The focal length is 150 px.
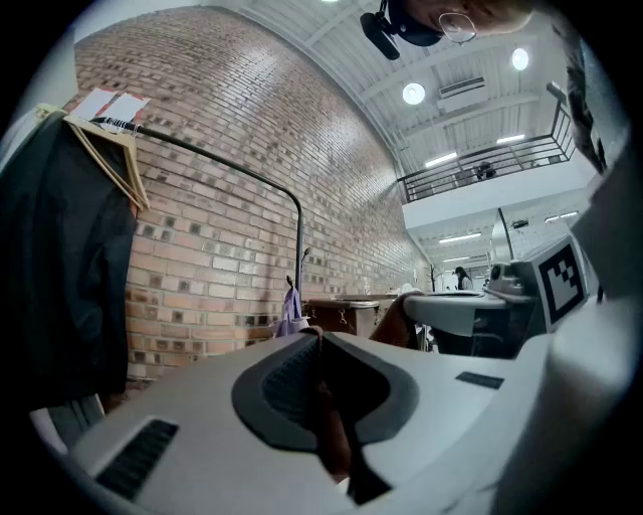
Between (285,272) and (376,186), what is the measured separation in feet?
6.771

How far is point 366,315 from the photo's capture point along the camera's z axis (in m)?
0.634

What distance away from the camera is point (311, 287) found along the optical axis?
961mm

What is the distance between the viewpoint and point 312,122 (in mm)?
1272

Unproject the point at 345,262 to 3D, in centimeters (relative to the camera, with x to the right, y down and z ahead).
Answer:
(20.1, 6.6, 126.3)

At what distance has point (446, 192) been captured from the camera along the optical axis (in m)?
2.620

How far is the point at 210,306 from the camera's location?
53.5 cm

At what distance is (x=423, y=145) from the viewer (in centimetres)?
388.6

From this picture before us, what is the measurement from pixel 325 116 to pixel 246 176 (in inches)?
61.10

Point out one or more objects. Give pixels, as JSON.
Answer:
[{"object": "dark coat", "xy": [61, 262]}]

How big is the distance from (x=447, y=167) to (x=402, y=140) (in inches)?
75.68

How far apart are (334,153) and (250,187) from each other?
3.678ft

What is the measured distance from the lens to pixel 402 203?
348.3cm

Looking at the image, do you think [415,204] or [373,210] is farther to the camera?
[415,204]

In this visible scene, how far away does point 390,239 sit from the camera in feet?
7.319

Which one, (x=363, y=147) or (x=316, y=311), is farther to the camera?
(x=363, y=147)

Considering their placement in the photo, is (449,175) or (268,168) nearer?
(268,168)

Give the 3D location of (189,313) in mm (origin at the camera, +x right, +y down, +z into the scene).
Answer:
(-524, 236, 468)
